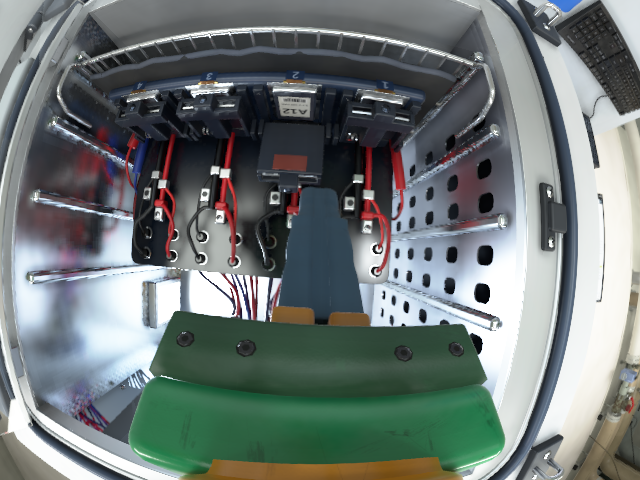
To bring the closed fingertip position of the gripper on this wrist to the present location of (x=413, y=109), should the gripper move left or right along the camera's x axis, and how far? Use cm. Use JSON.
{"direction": "right", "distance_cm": 6.6}

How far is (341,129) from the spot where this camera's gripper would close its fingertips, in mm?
64

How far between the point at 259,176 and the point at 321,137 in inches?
2.16

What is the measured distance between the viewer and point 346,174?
224 mm

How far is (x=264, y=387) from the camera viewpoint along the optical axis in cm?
4.8

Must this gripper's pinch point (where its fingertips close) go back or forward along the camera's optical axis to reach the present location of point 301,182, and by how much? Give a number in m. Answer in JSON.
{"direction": "forward", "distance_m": 0.028}

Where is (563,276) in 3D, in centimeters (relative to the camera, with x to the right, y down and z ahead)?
(13.5, 2.0, 10.3)

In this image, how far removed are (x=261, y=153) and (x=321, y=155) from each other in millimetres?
44

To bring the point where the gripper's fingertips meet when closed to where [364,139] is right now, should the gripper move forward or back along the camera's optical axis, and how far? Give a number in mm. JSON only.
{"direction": "forward", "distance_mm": 24}

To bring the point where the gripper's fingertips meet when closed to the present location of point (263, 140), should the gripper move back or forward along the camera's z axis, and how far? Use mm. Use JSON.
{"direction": "forward", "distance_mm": 21}

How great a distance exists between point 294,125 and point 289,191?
0.176 ft

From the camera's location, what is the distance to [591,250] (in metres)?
0.11

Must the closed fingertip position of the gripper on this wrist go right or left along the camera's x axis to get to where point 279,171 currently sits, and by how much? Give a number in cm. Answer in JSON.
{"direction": "left", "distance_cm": 2.7}

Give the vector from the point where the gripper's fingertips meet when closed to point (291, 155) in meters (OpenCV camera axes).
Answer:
(-0.019, -0.036, 0.019)

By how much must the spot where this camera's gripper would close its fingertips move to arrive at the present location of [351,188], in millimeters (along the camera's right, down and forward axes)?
(28, -19, 57)

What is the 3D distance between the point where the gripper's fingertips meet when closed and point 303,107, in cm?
7.1

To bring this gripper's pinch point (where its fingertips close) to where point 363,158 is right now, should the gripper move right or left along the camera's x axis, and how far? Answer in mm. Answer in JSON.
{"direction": "right", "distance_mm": 39}

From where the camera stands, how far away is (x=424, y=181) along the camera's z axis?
0.767 feet

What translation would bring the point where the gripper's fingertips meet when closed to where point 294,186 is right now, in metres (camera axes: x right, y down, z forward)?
(-0.017, -0.012, 0.018)

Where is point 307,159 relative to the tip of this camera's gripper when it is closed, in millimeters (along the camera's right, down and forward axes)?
(-8, -33, 20)
